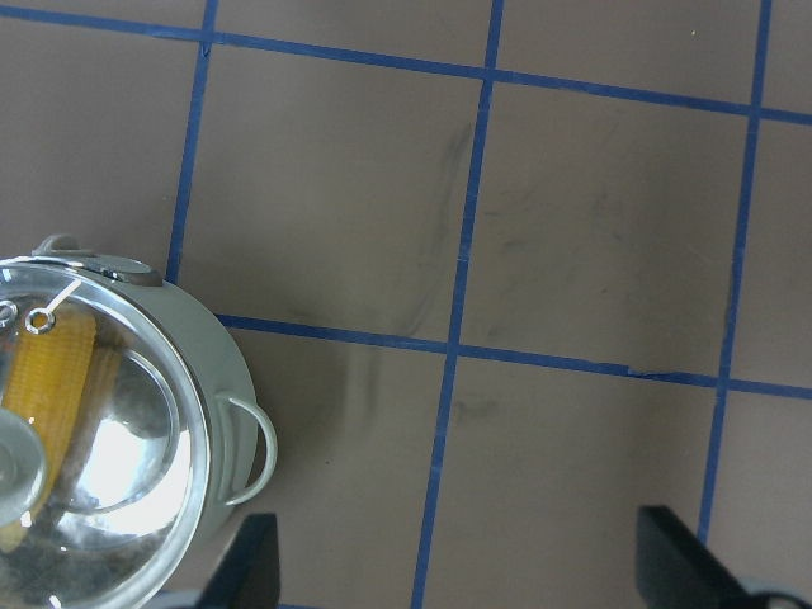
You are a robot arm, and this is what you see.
**Question:** how far the pot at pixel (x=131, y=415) from gripper fingers
(in millimetres)
**Answer:** 373 mm

